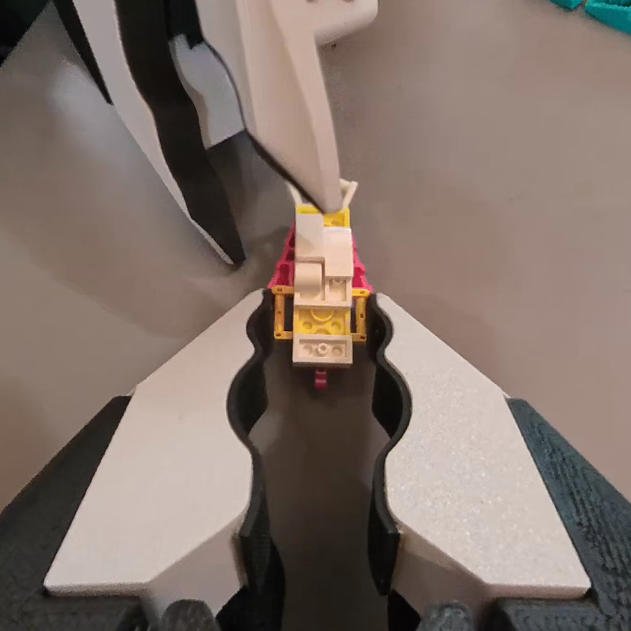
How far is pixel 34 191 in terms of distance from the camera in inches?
7.86

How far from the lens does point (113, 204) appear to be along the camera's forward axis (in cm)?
19.1

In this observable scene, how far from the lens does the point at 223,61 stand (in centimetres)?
12.2

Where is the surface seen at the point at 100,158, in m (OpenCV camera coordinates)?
(-0.083, -0.061, 0.200)

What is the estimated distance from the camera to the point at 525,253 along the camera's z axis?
0.516 feet

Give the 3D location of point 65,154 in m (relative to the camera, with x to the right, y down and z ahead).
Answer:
(-0.099, -0.063, 0.204)

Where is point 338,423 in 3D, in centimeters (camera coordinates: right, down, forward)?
(0.7, 3.2, 14.6)

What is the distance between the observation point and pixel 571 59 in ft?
0.598

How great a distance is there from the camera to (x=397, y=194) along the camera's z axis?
17.3 cm

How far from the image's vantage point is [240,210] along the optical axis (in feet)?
0.594

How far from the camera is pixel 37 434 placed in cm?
16.0

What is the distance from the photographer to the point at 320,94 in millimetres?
121
